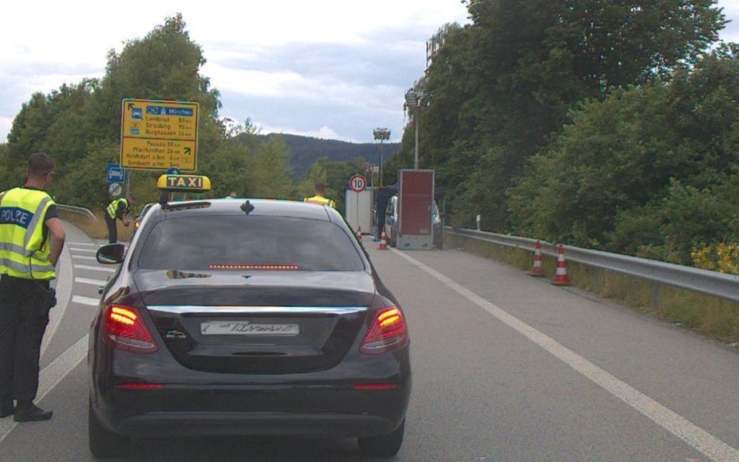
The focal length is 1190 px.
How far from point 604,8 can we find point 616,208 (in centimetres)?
1729

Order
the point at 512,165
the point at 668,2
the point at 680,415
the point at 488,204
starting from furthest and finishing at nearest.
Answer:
the point at 488,204
the point at 512,165
the point at 668,2
the point at 680,415

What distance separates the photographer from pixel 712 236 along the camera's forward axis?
20.4m

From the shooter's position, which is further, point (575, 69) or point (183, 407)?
point (575, 69)

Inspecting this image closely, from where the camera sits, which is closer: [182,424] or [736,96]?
[182,424]

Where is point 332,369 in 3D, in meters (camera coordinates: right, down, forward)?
(-0.19, 0.67, 6.09)

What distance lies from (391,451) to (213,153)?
5641 cm

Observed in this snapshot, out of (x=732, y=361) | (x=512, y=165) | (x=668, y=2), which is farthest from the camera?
(x=512, y=165)

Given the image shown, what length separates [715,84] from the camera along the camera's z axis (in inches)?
960

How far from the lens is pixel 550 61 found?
40518 mm

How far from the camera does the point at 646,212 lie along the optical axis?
2389 centimetres

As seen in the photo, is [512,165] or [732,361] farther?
[512,165]

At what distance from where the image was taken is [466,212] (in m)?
48.1

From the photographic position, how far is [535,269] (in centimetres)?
2666

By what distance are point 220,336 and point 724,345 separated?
881 cm

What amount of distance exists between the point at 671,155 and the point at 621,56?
57.7ft

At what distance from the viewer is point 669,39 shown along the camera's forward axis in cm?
4043

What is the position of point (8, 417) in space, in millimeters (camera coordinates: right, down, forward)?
(-2433, 1199, 7911)

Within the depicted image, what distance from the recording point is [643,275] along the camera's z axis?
18742 millimetres

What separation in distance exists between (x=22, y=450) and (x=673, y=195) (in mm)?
16148

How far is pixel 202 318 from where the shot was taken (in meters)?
6.07

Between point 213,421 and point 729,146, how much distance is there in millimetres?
19471

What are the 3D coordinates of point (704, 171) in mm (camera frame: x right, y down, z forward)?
(6461, -1104, 23289)
